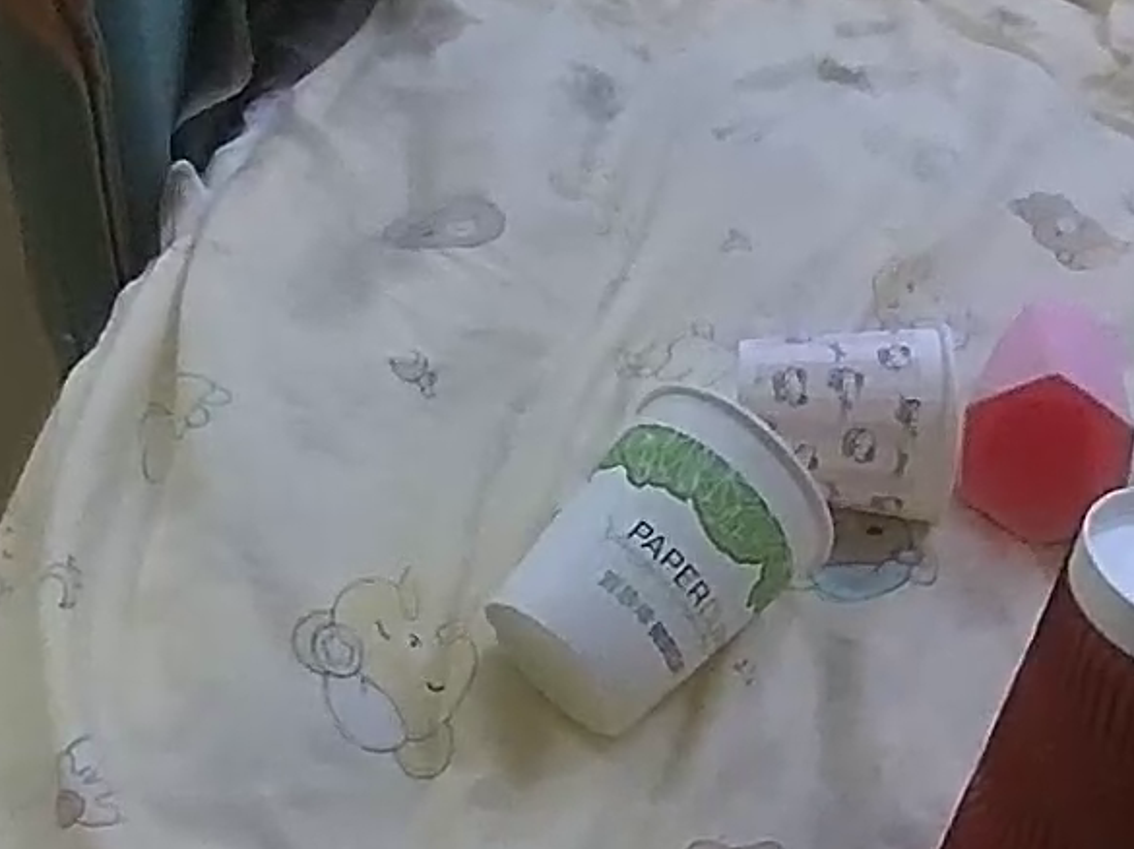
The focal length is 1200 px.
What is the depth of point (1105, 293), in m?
0.538
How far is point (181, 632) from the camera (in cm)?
31.1
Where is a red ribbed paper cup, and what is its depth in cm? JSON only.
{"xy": [1129, 797], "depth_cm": 22.0}
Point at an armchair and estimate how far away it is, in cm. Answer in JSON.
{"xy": [82, 2], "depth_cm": 45.4}
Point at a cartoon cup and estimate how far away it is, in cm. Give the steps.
Location: (857, 419)
Edges: (843, 334), (857, 514)
Span in pixels = √((857 − 843)² + (514 − 334)²) = 181 px
Real span ≈ 6.0 cm
Distance = focal length × real span ÷ span in pixels = 1200 × 6.0 ÷ 181 = 39.8 cm
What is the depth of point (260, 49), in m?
0.701
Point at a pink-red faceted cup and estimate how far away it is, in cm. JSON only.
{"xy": [1045, 423], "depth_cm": 39.3}
